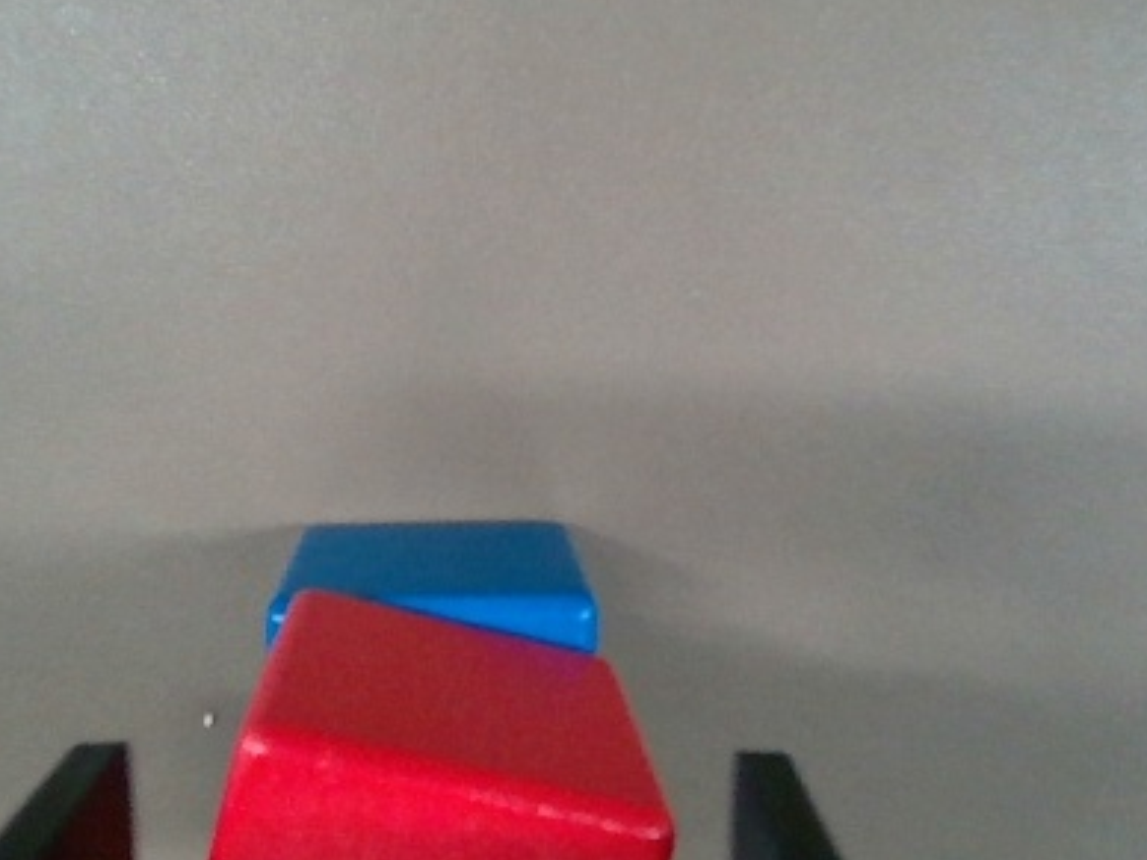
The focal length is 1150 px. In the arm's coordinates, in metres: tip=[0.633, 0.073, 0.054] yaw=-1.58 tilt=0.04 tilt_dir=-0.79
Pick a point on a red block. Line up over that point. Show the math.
Red block: at (447, 834)
Spot straight below the gripper: (443, 790)
Offset right in the image ≈ 0.002 m
Offset up in the image ≈ 0.013 m (measured in the arm's xy plane; from this camera angle, the point appears below the landing spot)
Image right, in the arm's axes = (cos(yaw), sin(yaw)) = (cos(-1.58), sin(-1.58)) = (-0.009, -1.000)
Image up, in the arm's axes = (-sin(yaw), cos(yaw)) = (1.000, -0.009)
Move = offset right × image right + offset up × image up = 0.002 × (-0.009, -1.000) + 0.013 × (1.000, -0.009) = (0.013, -0.002) m
New position = tip + move = (0.633, 0.073) + (0.013, -0.002) = (0.646, 0.071) m
Length of the move = √(0.013² + (-0.002)²) = 0.013 m
Lined up before moving (within 0.02 m)? 0.013 < 0.02, so yes
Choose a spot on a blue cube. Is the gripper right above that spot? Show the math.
Blue cube: at (506, 577)
Spot straight below the gripper: (443, 790)
Offset right in the image ≈ 0.010 m
Offset up in the image ≈ 0.025 m
Image right, in the arm's axes = (cos(yaw), sin(yaw)) = (cos(-1.58), sin(-1.58)) = (-0.009, -1.000)
Image up, in the arm's axes = (-sin(yaw), cos(yaw)) = (1.000, -0.009)
Move = offset right × image right + offset up × image up = 0.010 × (-0.009, -1.000) + 0.025 × (1.000, -0.009) = (0.025, -0.010) m
New position = tip + move = (0.633, 0.073) + (0.025, -0.010) = (0.658, 0.063) m
Length of the move = √(0.025² + (-0.010)²) = 0.027 m
Lined up (within 0.02 m)? 0.027 ≥ 0.02, so no
